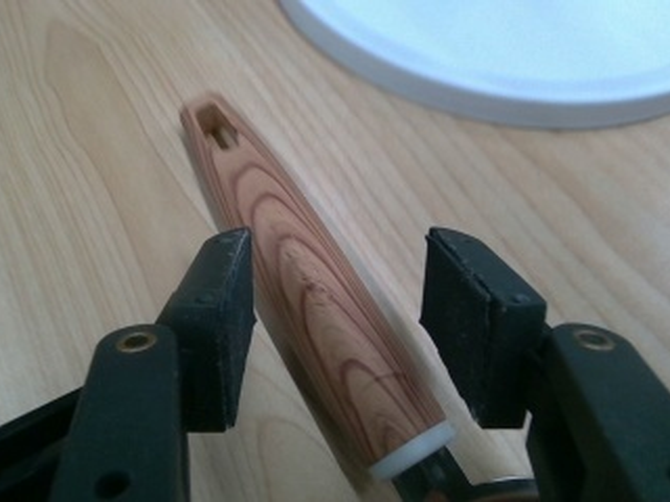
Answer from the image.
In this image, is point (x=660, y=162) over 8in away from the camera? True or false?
False.
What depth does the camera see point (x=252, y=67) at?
166mm.
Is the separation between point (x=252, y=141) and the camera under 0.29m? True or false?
True.
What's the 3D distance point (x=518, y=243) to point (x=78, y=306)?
127mm.
